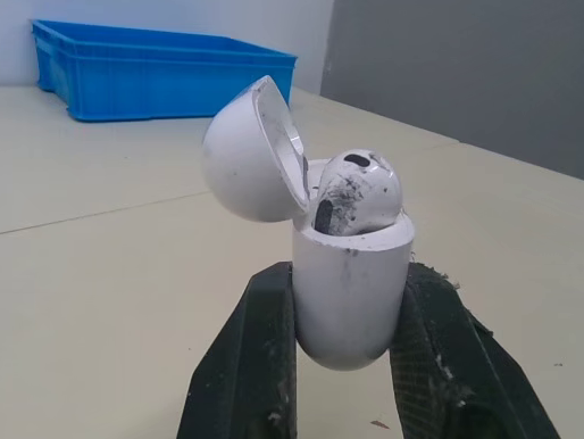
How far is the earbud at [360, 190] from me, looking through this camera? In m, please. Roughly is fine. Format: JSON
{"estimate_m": 0.07}
